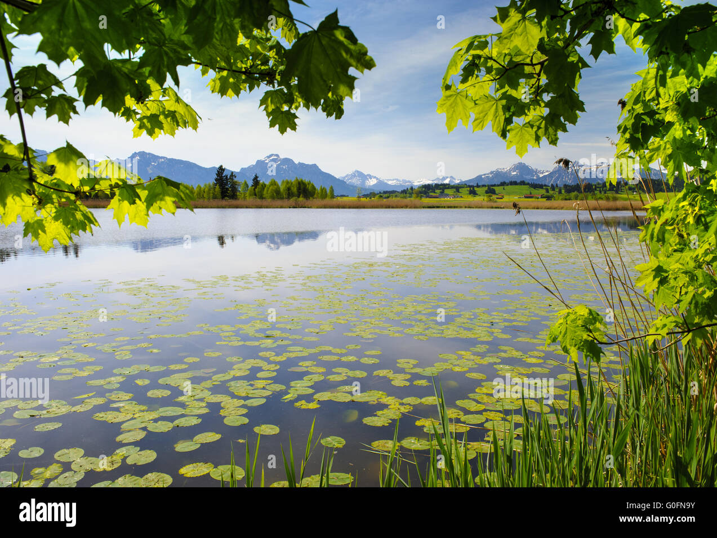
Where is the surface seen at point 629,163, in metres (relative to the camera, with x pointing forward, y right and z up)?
(2.44, 1.70, 0.67)

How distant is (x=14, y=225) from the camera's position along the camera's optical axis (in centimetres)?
1802

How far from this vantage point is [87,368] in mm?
3890

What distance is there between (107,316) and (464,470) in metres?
5.54

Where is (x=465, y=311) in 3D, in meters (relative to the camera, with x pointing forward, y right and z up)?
(5.87, 1.62, -0.65)

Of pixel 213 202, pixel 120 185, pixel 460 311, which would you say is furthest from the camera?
pixel 213 202

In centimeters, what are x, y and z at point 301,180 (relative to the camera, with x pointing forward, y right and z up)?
(5488, -807, 1252)

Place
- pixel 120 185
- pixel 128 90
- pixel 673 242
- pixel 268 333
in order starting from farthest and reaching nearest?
pixel 268 333, pixel 673 242, pixel 120 185, pixel 128 90

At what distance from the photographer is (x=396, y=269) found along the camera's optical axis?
30.1 feet

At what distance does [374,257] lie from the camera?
1123cm

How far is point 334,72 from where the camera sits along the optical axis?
98 cm

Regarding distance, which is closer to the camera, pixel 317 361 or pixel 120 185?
pixel 120 185

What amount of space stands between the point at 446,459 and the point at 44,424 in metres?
3.00

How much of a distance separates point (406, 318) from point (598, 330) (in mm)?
3743

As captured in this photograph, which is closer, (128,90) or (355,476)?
(128,90)

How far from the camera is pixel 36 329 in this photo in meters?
4.92

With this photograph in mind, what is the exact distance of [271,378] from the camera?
3741mm

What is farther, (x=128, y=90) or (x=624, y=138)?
(x=624, y=138)

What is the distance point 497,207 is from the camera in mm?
55295

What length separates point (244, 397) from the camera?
3.38 metres

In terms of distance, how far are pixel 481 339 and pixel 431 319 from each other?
3.00 feet

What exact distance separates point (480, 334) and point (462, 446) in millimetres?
2429

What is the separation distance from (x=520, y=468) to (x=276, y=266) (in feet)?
27.5
